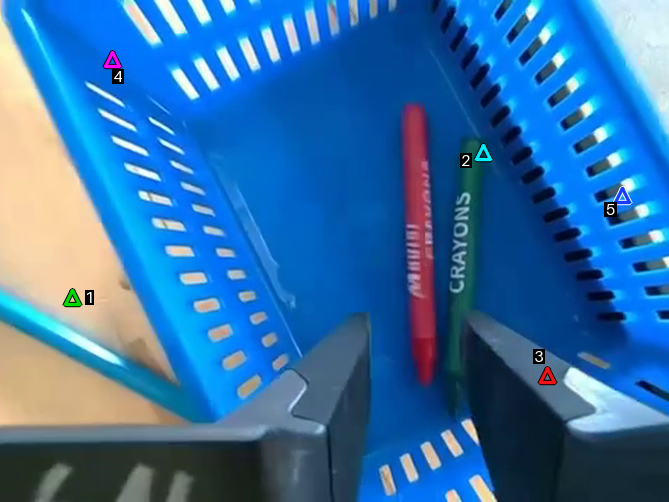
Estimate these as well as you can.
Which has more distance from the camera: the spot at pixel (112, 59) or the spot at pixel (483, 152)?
spot at pixel (483, 152)
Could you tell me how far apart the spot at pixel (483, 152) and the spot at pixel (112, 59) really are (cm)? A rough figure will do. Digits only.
10
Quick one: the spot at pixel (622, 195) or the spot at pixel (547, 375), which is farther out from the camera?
spot at pixel (622, 195)
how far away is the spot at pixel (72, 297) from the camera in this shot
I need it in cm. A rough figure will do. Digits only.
15
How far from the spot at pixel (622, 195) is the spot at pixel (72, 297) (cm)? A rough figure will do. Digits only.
16
